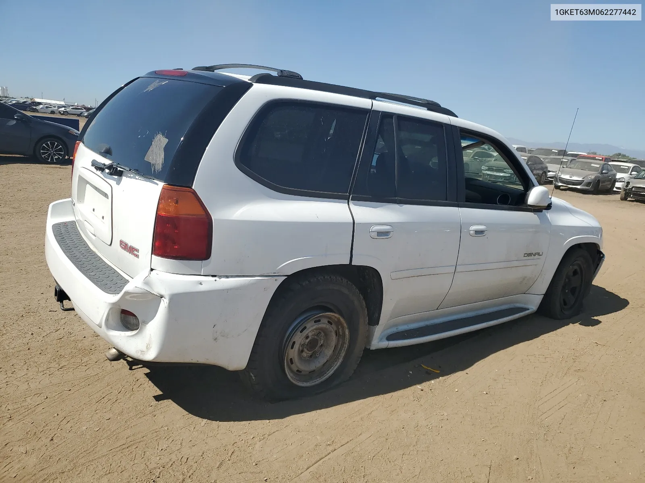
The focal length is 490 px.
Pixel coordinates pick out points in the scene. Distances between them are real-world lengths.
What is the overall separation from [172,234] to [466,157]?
2.57 meters

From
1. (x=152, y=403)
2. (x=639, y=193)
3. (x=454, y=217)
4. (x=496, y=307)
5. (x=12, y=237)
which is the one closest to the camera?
(x=152, y=403)

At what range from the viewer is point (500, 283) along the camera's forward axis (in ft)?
13.9

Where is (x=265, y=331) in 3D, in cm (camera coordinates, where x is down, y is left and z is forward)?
(53, 33, 285)

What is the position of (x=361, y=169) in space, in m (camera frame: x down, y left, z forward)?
(-0.47, -0.25, 3.19)

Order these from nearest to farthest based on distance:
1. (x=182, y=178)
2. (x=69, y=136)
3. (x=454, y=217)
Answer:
(x=182, y=178), (x=454, y=217), (x=69, y=136)

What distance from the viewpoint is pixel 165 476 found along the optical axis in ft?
8.04

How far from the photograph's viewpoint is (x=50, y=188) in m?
9.55

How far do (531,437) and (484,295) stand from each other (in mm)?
1343

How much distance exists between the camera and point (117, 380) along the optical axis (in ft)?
10.6

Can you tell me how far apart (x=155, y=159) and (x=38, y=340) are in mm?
1920

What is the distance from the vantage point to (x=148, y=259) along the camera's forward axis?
2557 mm

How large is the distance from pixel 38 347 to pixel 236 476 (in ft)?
6.38

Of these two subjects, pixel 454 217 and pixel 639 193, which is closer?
pixel 454 217

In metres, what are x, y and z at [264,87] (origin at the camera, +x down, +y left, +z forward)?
(-0.89, 0.34, 2.84)

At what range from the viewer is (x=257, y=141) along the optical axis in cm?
274

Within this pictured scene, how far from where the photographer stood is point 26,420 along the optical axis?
9.08 ft

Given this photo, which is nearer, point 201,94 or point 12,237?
point 201,94

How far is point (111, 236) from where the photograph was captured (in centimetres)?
288

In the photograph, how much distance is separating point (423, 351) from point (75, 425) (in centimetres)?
265

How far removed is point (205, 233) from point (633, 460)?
288 centimetres

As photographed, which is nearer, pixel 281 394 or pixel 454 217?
pixel 281 394

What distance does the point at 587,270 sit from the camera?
528 centimetres
